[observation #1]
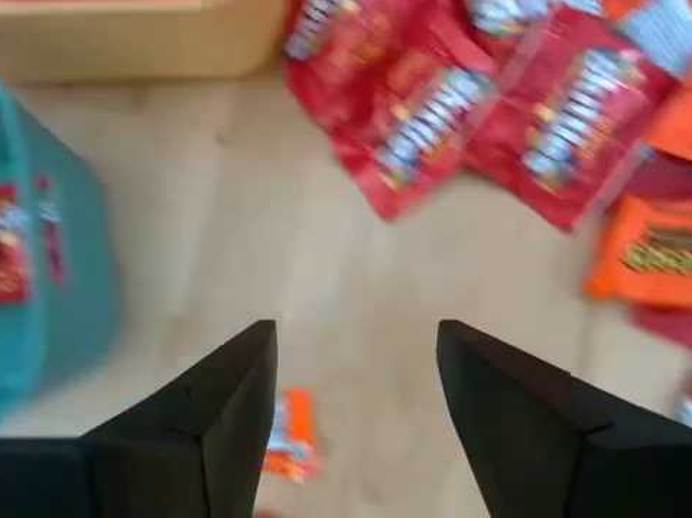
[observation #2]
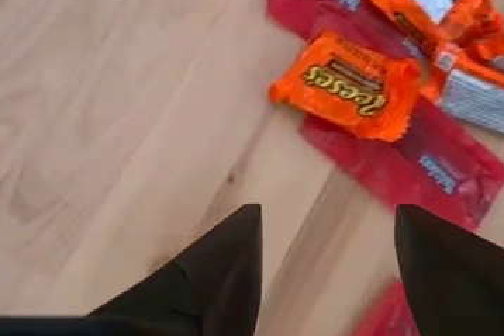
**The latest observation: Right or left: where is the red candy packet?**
right

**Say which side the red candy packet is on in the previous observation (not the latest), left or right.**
right

